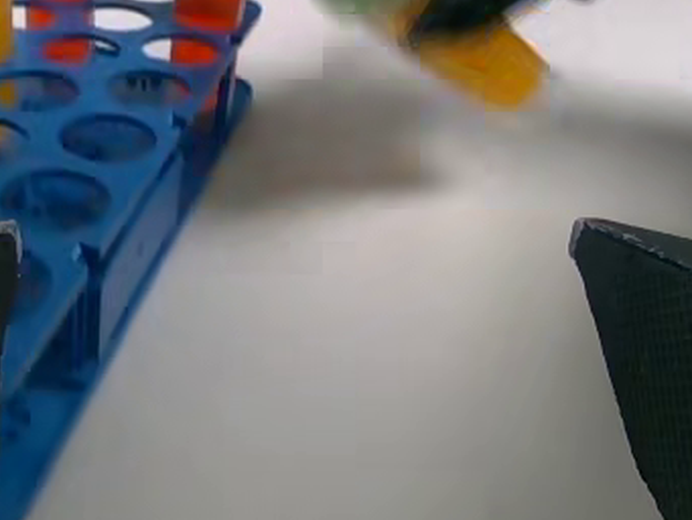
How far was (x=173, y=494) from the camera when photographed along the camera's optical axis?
0.602ft

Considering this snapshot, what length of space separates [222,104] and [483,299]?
0.12 metres

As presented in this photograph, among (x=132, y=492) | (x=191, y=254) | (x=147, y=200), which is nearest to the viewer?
(x=132, y=492)

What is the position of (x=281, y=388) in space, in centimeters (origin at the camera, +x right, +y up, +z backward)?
(-1.8, -3.4, -21.6)

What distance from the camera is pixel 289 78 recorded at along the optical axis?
370 mm

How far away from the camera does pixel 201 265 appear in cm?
25.1

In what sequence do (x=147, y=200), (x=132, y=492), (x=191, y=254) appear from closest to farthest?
(x=132, y=492)
(x=147, y=200)
(x=191, y=254)

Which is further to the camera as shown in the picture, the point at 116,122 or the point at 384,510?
the point at 116,122

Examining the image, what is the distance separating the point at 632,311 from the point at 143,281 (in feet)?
0.55

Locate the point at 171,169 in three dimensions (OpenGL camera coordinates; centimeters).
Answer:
(-5.1, 2.6, -22.9)

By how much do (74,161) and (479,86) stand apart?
0.18m

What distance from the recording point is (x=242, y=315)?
0.776 feet

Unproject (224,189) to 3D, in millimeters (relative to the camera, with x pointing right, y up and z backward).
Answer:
(-44, 26, -288)

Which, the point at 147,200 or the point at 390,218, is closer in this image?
the point at 147,200

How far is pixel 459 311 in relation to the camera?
25.8 cm

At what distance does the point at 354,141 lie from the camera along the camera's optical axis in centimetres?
33.4

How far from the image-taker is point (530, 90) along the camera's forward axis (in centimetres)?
33.2

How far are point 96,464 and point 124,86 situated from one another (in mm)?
128

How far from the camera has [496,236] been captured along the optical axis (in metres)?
0.29

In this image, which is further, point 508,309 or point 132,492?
point 508,309

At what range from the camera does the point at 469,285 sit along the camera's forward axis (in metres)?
0.27

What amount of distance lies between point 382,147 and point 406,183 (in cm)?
2.7
